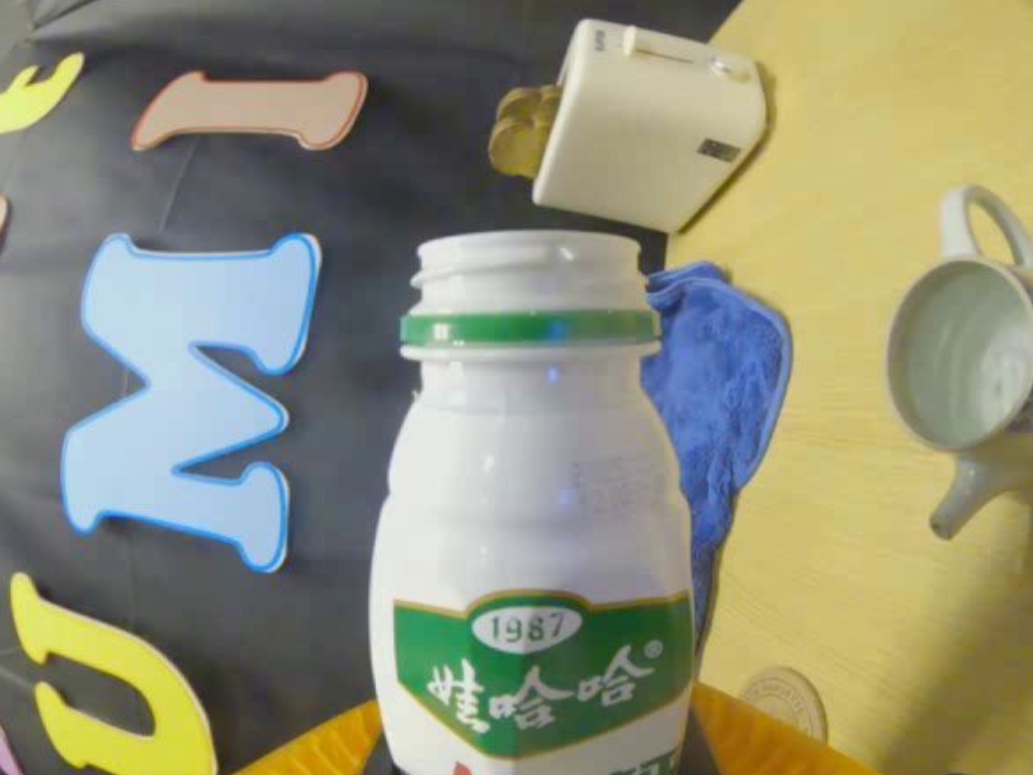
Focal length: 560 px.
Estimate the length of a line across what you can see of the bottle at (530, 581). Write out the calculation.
Physical size ~ 5.2 cm
Edges: (370, 588), (689, 575)
Size in pixels = sqrt((689 - 370)**2 + (588 - 575)**2) = 319 px
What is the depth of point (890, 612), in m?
0.211
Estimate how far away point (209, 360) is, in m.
0.536
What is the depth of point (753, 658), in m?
0.314
